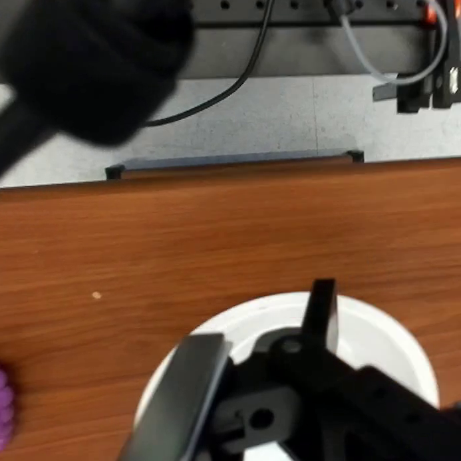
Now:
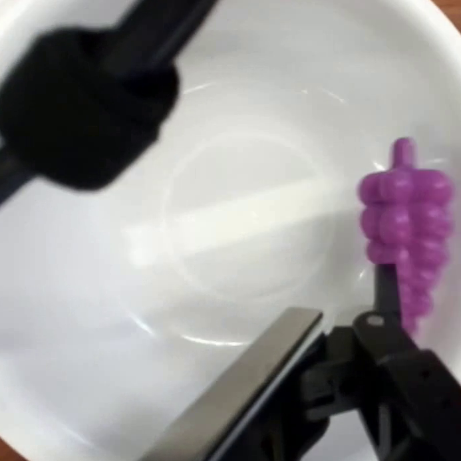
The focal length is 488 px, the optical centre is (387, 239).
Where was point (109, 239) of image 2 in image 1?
hidden
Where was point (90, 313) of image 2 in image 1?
hidden
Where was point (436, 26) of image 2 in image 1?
[401, 339]
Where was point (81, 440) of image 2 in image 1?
out of view
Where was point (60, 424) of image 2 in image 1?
out of view
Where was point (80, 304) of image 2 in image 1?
hidden
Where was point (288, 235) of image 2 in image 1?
hidden
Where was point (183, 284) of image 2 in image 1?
hidden
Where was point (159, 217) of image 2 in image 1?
hidden
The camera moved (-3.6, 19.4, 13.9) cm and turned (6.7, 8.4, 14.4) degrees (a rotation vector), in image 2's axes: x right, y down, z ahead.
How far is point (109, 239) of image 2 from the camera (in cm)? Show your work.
Same point in image 1: hidden, so can't triangulate
Depth by eye ~ 20.5 cm
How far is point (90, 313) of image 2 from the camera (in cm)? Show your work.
Same point in image 1: hidden, so can't triangulate
Depth by eye ~ 19.7 cm
